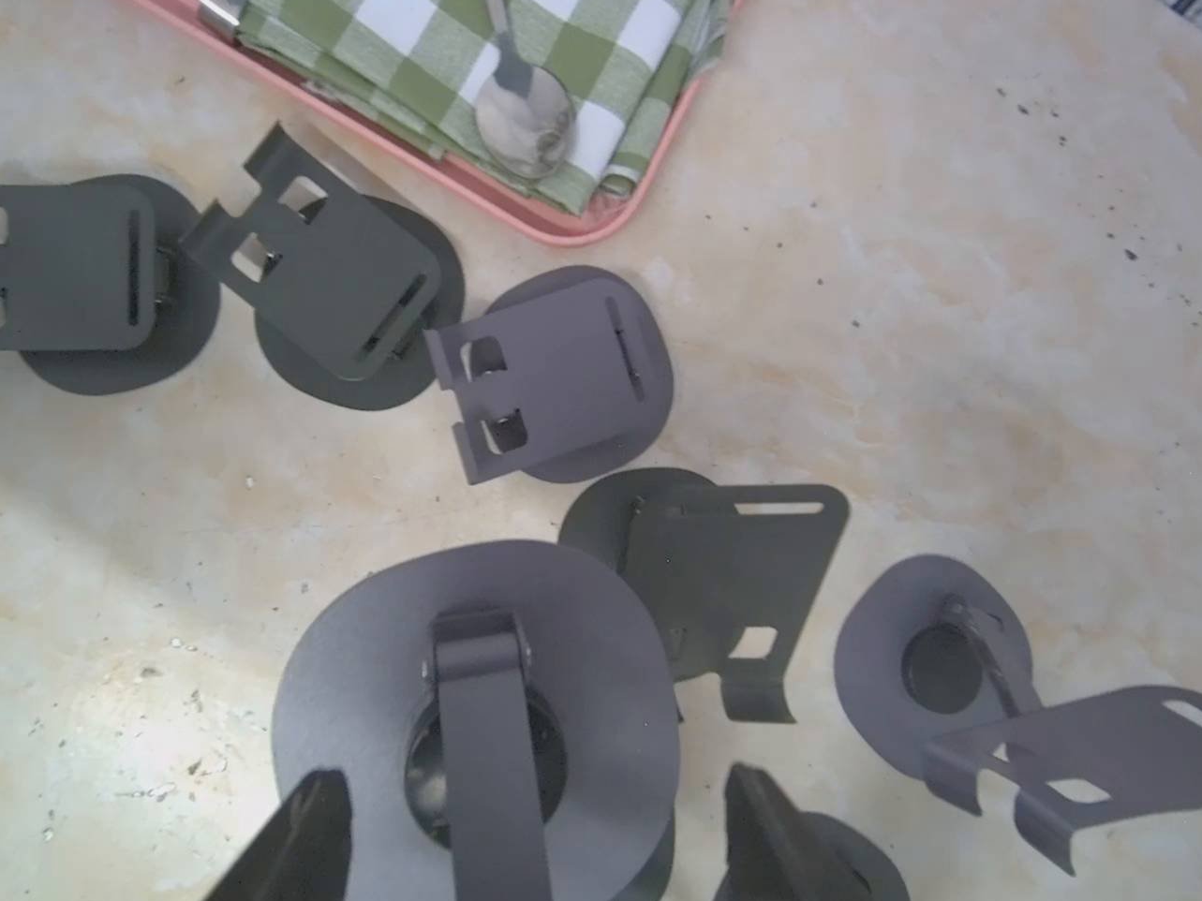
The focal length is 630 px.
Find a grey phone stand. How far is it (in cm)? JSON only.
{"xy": [482, 703], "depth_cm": 11.1}
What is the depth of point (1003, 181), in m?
0.29
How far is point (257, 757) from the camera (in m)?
0.25
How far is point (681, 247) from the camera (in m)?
0.27
